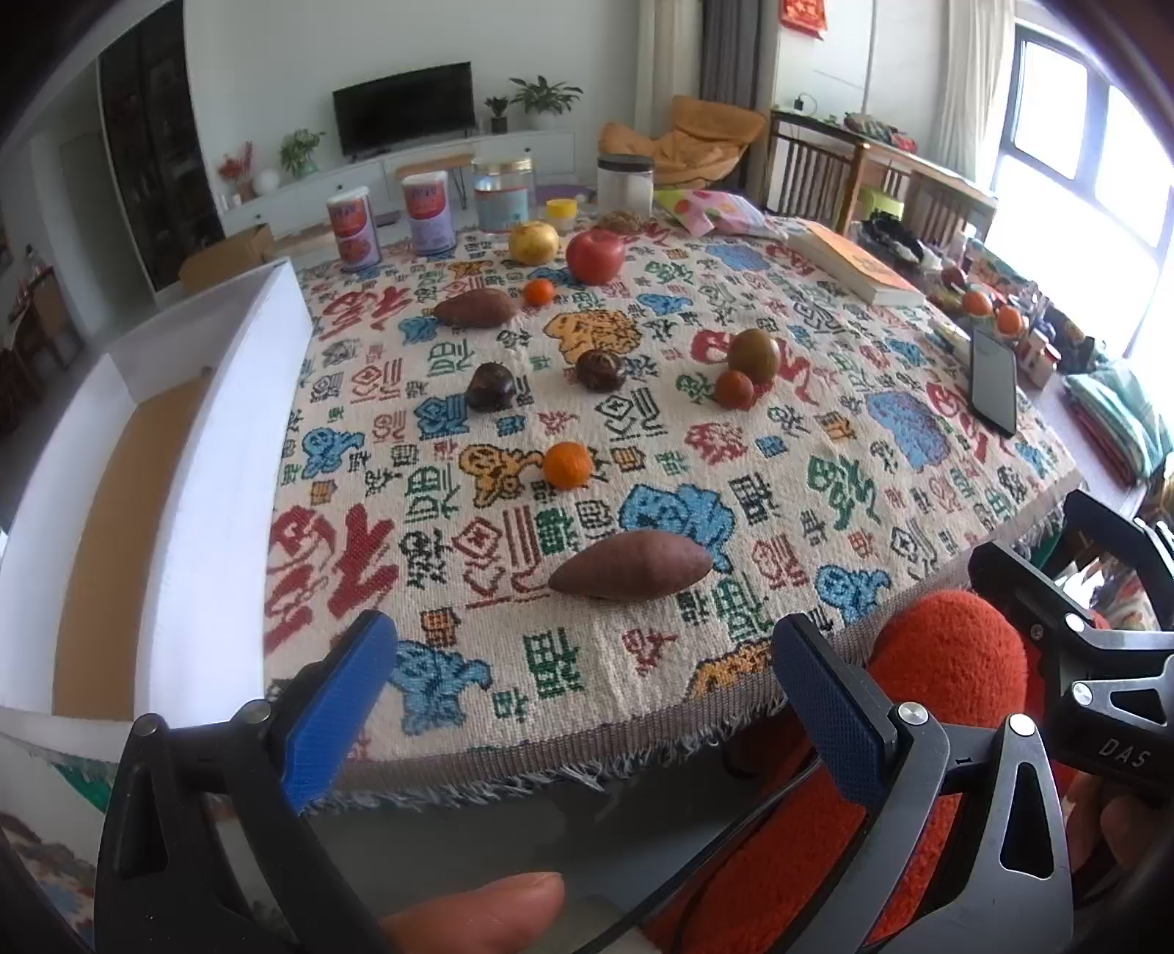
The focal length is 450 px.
How far from the camera would you say the book is, in cm? Number only.
=> 50.9
Now determine: the brown sweet potato or the yellow fruit seen at (x=534, y=244), which is farther from the camera?
=> yellow fruit
Of the brown-green fruit seen at (x=754, y=355) and the red apple, which is a longer way from the camera?
=> red apple
Find the real distance, not the image one, between the brown sweet potato seen at (x=629, y=566) and the patterned tablecloth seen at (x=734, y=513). In cm, please. Number only.
=> 10.0
